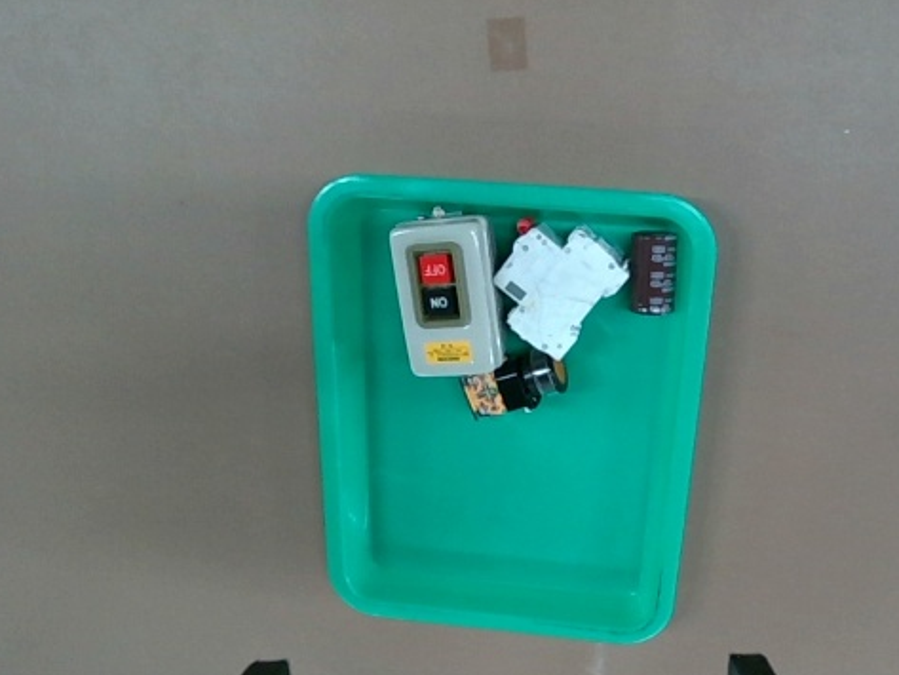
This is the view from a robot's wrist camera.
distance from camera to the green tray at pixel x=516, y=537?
57.1 cm

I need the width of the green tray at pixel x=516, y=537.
26.4 cm

